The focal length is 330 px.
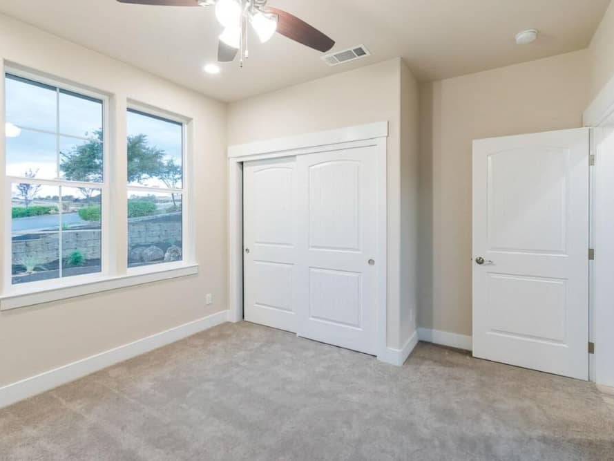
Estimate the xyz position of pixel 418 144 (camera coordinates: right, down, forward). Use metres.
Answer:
(1.18, -0.91, 3.50)

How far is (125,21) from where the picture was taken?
238 cm

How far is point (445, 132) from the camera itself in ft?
11.2

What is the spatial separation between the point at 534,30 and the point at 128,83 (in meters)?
3.44

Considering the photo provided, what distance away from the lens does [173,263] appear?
364cm

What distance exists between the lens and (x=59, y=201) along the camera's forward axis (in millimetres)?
2690

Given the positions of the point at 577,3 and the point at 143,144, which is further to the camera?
the point at 143,144

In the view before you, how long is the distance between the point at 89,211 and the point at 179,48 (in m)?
1.63

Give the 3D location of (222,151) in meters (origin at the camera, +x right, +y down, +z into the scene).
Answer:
(-1.06, -0.98, 4.03)

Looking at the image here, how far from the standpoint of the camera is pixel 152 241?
3.45 meters

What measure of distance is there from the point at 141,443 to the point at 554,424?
258 cm

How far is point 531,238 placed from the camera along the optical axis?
9.46 feet

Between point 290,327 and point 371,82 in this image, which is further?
point 290,327

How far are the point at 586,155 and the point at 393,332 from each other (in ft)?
7.03

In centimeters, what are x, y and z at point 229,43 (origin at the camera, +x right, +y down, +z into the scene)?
(-41, -100, 174)

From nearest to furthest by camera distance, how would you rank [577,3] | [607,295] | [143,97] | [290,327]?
[577,3], [607,295], [143,97], [290,327]

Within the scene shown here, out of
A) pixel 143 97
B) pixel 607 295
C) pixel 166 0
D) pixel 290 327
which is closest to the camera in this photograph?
pixel 166 0

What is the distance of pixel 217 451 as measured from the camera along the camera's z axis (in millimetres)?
1862

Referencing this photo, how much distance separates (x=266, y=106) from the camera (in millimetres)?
3731

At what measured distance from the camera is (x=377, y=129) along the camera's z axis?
3002 mm

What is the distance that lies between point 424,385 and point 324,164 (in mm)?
2186

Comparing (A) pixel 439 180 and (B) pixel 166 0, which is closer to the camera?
(B) pixel 166 0

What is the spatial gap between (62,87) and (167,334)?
8.07 feet
